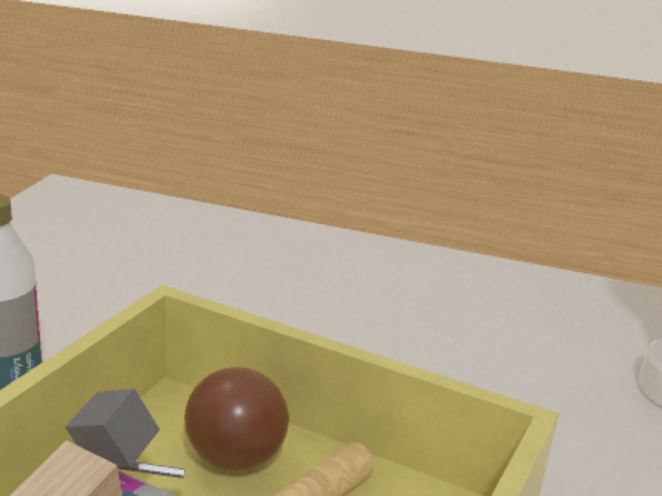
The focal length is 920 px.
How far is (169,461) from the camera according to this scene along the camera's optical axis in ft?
2.012

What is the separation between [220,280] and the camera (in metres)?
0.863

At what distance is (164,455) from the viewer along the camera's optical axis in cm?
61.9

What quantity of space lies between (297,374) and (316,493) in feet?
0.338

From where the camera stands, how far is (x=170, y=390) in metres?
0.689

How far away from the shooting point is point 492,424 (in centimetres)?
58.8

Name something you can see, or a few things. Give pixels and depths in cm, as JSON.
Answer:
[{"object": "ball", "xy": [235, 419], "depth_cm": 57.2}, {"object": "cube", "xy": [113, 427], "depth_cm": 50.2}]

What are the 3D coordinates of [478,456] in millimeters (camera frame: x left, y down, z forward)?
(-95, 136, 602)

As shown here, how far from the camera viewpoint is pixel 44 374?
56.8 cm

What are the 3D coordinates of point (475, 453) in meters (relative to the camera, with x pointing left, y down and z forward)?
(-0.093, 0.134, 0.602)

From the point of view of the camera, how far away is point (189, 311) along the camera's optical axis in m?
0.669

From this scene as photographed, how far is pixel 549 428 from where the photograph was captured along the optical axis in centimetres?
56.3
